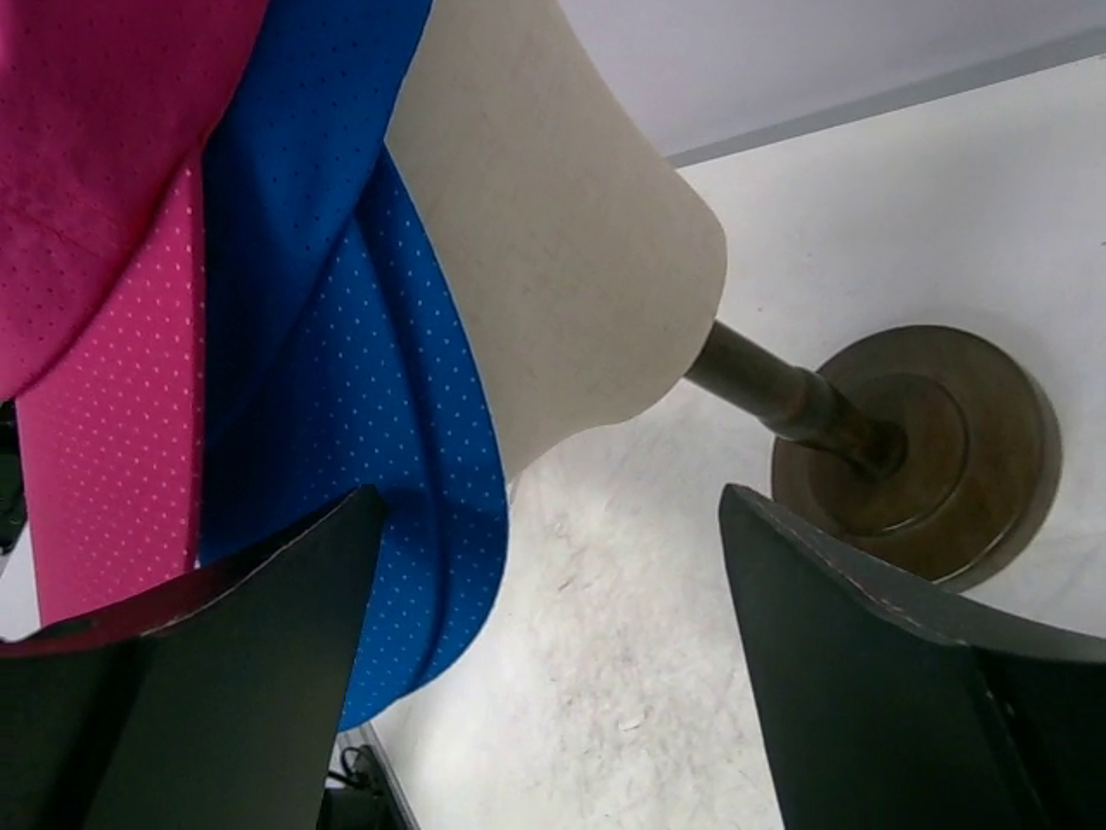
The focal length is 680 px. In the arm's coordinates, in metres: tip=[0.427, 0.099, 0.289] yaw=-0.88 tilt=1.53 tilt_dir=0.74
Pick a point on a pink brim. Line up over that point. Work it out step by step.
Pink brim: pixel (113, 419)
Going straight down, the gripper lands at: (1059, 696)
Offset right in the image ≈ -0.034 m
Offset up in the image ≈ 0.006 m
Image right, in the arm's axes = (cos(yaw), sin(yaw)) = (cos(-0.88), sin(-0.88)) = (0.637, -0.771)
Image up, in the arm's axes = (-sin(yaw), cos(yaw)) = (0.771, 0.637)
Move = offset right × image right + offset up × image up = -0.034 × (0.637, -0.771) + 0.006 × (0.771, 0.637) = (-0.017, 0.030) m
New position = tip + move = (0.427, 0.099) + (-0.017, 0.030) = (0.410, 0.129) m
Distance to move = √((-0.017)² + 0.030²) = 0.034 m
Lined up to begin with (within 0.02 m)? 0.034 ≥ 0.02, so no
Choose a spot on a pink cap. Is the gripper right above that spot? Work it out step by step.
Pink cap: pixel (116, 87)
Going straight down, the gripper lands at: (1059, 696)
Offset right in the image ≈ 0.013 m (as if seen from straight overhead; perspective puts the point's pixel left of the landing spot)
Offset up in the image ≈ 0.040 m
Image right, in the arm's axes = (cos(yaw), sin(yaw)) = (cos(-0.88), sin(-0.88)) = (0.637, -0.771)
Image up, in the arm's axes = (-sin(yaw), cos(yaw)) = (0.771, 0.637)
Move = offset right × image right + offset up × image up = 0.013 × (0.637, -0.771) + 0.040 × (0.771, 0.637) = (0.039, 0.015) m
New position = tip + move = (0.427, 0.099) + (0.039, 0.015) = (0.466, 0.114) m
Distance to move = √(0.039² + 0.015²) = 0.042 m
Lined up (within 0.02 m)? 0.042 ≥ 0.02, so no
